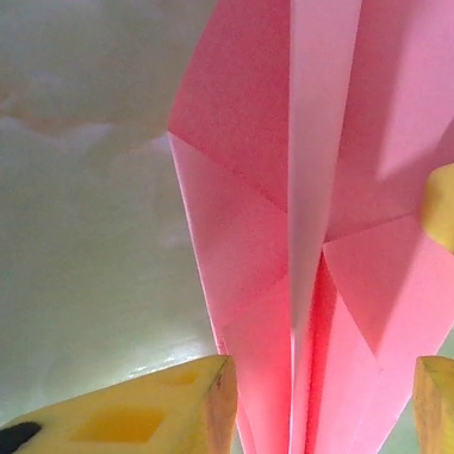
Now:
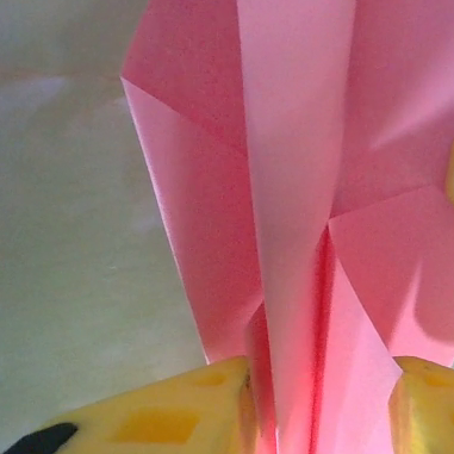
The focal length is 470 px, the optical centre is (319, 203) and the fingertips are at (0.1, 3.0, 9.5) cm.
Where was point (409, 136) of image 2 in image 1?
[390, 175]
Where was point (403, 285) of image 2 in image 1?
[387, 301]
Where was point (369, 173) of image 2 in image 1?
[358, 205]
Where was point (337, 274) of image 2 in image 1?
[330, 290]
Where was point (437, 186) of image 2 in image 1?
[414, 217]
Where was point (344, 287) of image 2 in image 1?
[336, 302]
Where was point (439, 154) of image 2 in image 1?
[414, 190]
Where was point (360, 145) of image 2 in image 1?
[350, 183]
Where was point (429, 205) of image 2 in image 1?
[407, 233]
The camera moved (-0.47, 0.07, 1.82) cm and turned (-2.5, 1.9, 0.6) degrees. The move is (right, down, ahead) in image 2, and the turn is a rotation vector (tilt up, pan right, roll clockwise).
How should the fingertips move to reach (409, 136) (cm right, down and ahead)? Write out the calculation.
In image 1: (390, 175)
Lens distortion: small
With the camera's turn undone = (390, 175) rotated by (2.5, -1.9, -0.6) degrees = (374, 154)
Disparity in x = 374 - 409 = -35 px
Pixels from centre = 374 - 319 = 55 px
Depth = (focal length · move right - pixels from centre · move ahead) / disparity = (470 · (-0.47) - 55 · 1.82) / (-35) = (-220.9 - 100.1) / (-35) = -321 / (-35) = 9.2 cm
Right of the camera = (x - centre x) · depth / focal length = (409 - 319) · 9.2 / 470 = 1.8 cm
Down from the camera = (y - centre y) · depth / focal length = (136 - 203) · 9.2 / 470 = -1.3 cm
Offset = (right, down, depth) - fingertips = (1.8, -1.3, 9.2) - (0.1, 3.0, 9.5) = (1.7, -4.3, -0.3) cm
Would closing now pinch that exact spot? no
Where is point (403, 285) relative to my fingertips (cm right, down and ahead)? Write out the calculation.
In image 1: (387, 301)
Lens distortion: small
With the camera's turn undone = (387, 301) rotated by (2.5, -1.9, -0.6) degrees = (372, 279)
Disparity in x = 372 - 403 = -31 px
Pixels from centre = 372 - 319 = 53 px
Depth = (focal length · move right - pixels from centre · move ahead) / disparity = (470 · (-0.47) - 53 · 1.82) / (-31) = (-220.9 - 96.46) / (-31) = -317.36 / (-31) = 10.2 cm
Right of the camera = (x - centre x) · depth / focal length = (403 - 319) · 10.2 / 470 = 1.8 cm
Down from the camera = (y - centre y) · depth / focal length = (285 - 203) · 10.2 / 470 = 1.8 cm
Offset = (right, down, depth) - fingertips = (1.8, 1.8, 10.2) - (0.1, 3.0, 9.5) = (1.7, -1.2, 0.7) cm
Would closing now pinch that exact spot? maybe
